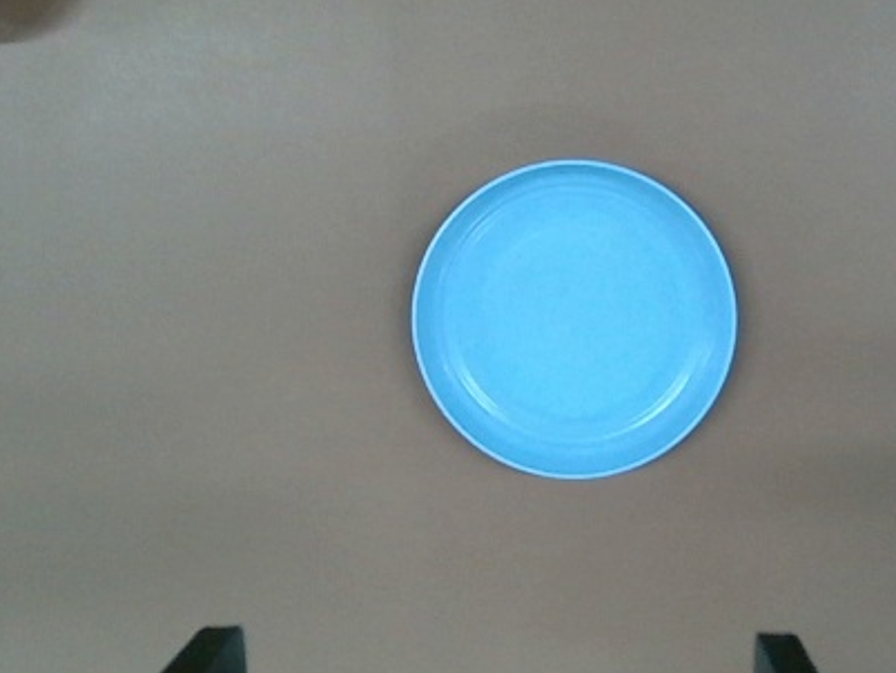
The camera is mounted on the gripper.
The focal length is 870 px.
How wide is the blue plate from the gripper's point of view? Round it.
The blue plate measures 20 cm across.
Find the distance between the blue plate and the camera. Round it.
The range from the camera to the blue plate is 54 cm.
